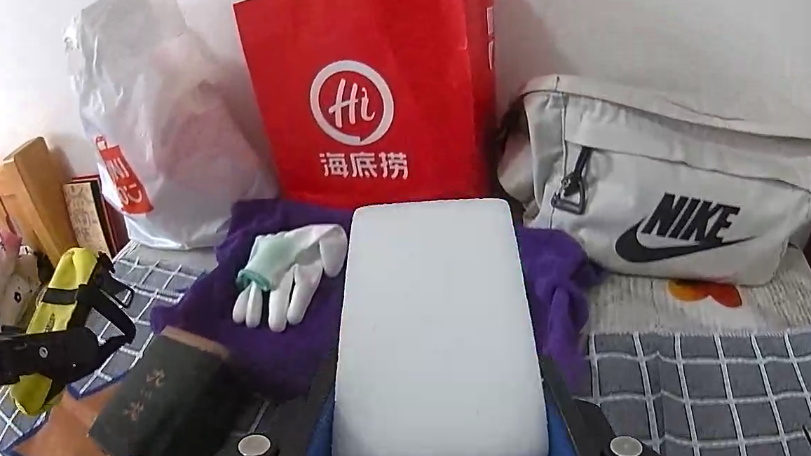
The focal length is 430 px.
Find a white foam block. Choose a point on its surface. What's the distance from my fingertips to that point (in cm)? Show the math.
Where the fingertips would meet: pixel (444, 372), depth ≈ 12.9 cm
White foam block: pixel (437, 384), depth ≈ 10.0 cm
Forward = object depth - fingertip depth = 10.0 - 12.9 = -2.9 cm
Right of the fingertips ≈ -0.2 cm
Down from the fingertips ≈ -0.5 cm
Total distance = sqrt(forward^2 + right^2 + down^2) = sqrt((-2.9)^2 + (-0.2)^2 + (-0.5)^2) = 2.9 cm
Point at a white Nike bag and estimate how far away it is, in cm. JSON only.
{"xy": [663, 185], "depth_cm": 33.9}
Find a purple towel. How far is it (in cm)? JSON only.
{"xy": [277, 353], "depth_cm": 34.0}
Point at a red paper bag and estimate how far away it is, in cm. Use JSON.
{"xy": [371, 72], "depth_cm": 35.4}
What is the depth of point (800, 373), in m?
0.28
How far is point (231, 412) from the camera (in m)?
0.29
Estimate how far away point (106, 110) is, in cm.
33.1
